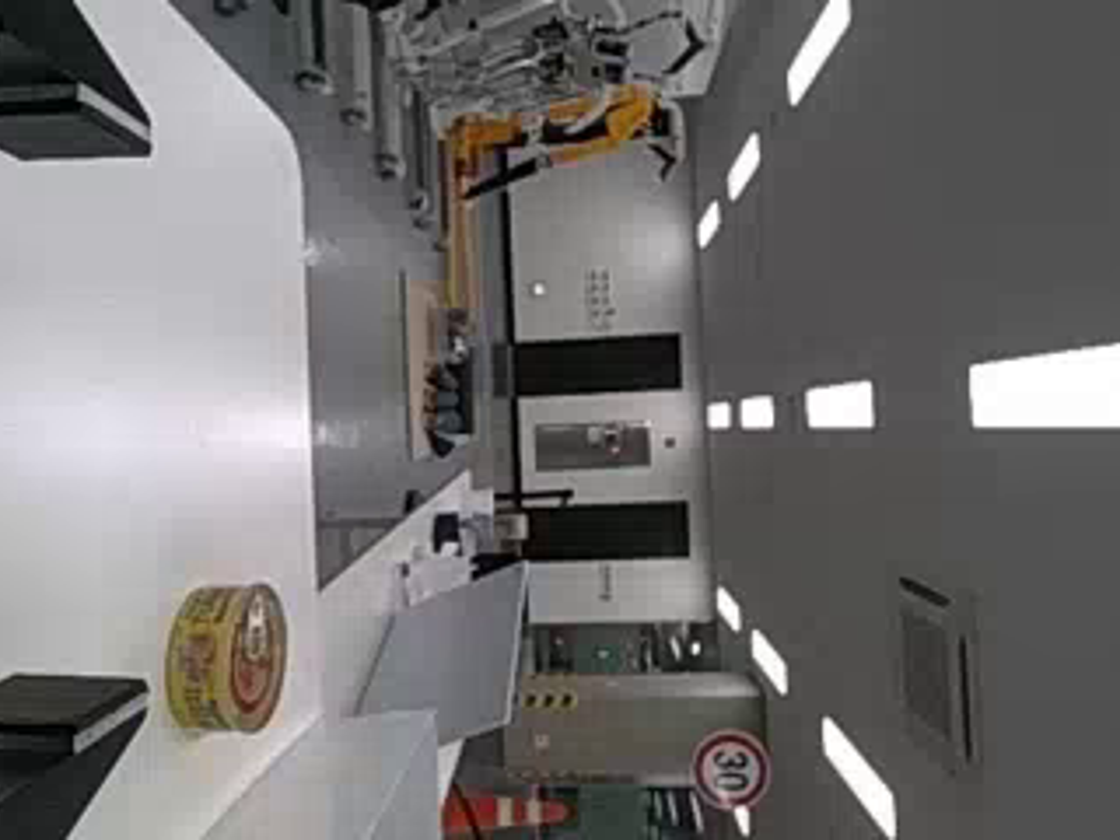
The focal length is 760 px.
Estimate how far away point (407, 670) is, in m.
1.03
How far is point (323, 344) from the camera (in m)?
3.30
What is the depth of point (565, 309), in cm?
1047.9
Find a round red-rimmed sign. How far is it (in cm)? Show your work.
Position in the image: (733, 757)
Opposite edges: (694, 771), (768, 771)
Apparent size = 768 - 694 = 74 px
True size ≈ 42.8 cm
Distance = focal length * true size / apparent size = 760 * 42.8 / 74 = 439.6 cm
